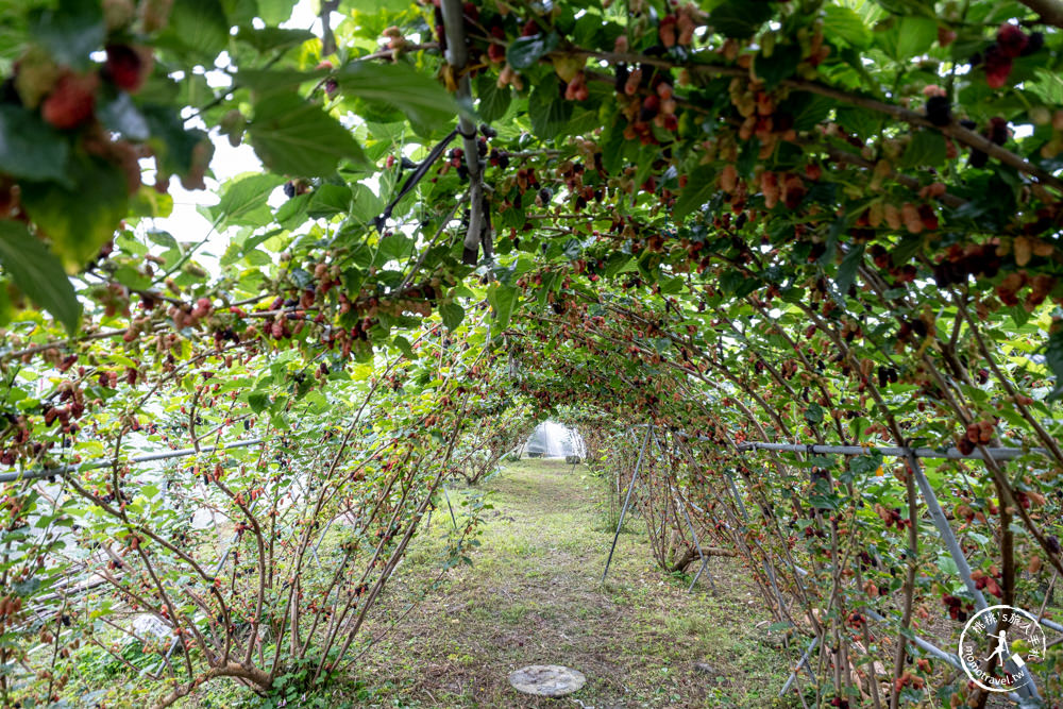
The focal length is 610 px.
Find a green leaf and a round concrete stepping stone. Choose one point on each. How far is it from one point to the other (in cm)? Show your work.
Green leaf: pixel (300, 137), depth ≈ 77.0 cm
Round concrete stepping stone: pixel (546, 680), depth ≈ 330.7 cm
Offset across the image ≈ 207.0 cm
Depth offset = 330.7 - 77.0 = 253.7 cm
Straight-line distance = √(offset across the image² + depth offset²) = √(207.0² + 253.7²) = 327.4 cm
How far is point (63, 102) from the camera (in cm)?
65.0
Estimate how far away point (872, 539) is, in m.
1.88
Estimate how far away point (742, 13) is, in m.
0.85
